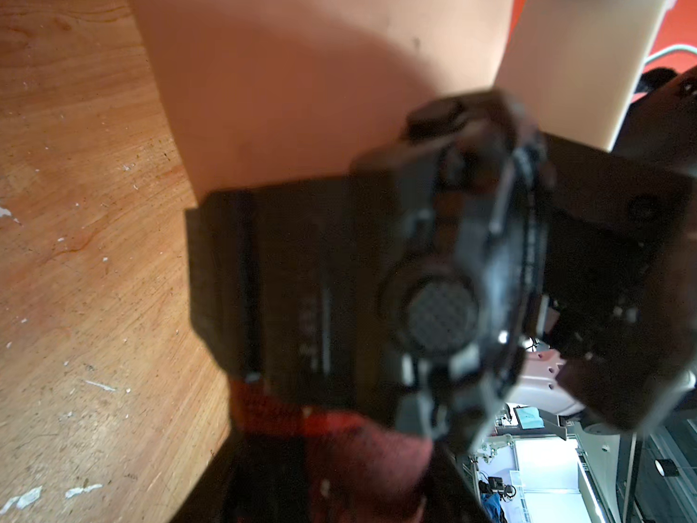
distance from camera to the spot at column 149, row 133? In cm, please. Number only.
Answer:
26.2
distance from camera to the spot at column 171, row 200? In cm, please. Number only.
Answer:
27.1
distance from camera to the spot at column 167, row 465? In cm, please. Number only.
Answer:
22.3
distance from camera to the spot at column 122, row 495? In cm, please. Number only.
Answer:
19.1
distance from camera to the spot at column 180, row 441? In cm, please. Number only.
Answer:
23.5
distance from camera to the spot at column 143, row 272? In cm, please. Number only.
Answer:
23.3
